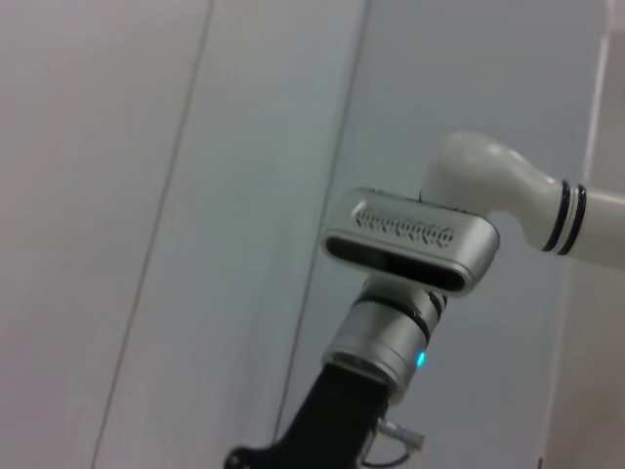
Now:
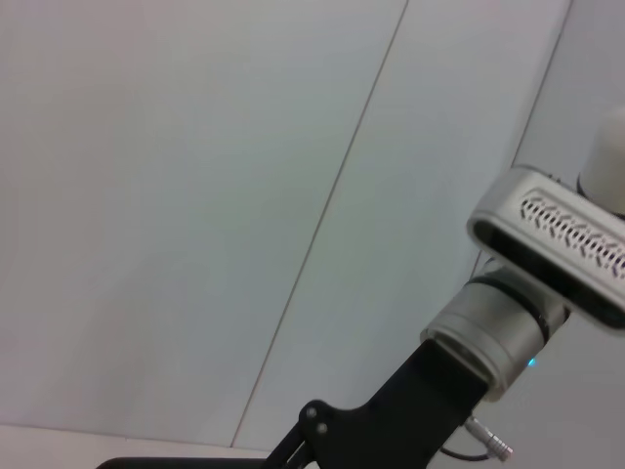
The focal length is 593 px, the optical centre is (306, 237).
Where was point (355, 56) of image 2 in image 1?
[164, 87]
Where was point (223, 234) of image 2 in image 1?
[34, 307]
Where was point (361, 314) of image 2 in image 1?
[206, 347]
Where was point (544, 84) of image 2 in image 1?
[356, 87]
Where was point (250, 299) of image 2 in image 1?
[78, 367]
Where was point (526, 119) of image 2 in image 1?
[344, 124]
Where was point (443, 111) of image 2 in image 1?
[264, 130]
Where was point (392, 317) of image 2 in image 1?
[237, 341]
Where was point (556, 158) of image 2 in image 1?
[374, 161]
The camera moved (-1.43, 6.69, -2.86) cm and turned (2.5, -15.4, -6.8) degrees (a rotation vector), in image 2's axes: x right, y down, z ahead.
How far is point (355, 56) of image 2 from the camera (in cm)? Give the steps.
In image 1: (164, 87)
Lens distortion: small
With the camera's turn undone = (164, 87) rotated by (-2.5, 15.4, 6.8) degrees = (343, 112)
Shift in y = 112 - 56 = 56 px
Pixels from centre = 112 - 237 = -125 px
Depth = (focal length * move down - pixels from centre * move ahead) / shift = (593 * 6.69 - (-125) * (-2.86)) / 56 = (3967.17 - 357.5) / 56 = 3609.67 / 56 = 64.5 cm
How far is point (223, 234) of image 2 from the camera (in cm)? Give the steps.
In image 1: (34, 307)
Lens distortion: small
With the camera's turn undone = (34, 307) rotated by (-2.5, 15.4, 6.8) degrees = (201, 305)
Shift in y = 305 - 234 = 71 px
Pixels from centre = 305 - 237 = 68 px
Depth = (focal length * move down - pixels from centre * move ahead) / shift = (593 * 6.69 - 68 * (-2.86)) / 71 = (3967.17 - (-194.48)) / 71 = 4161.65 / 71 = 58.6 cm
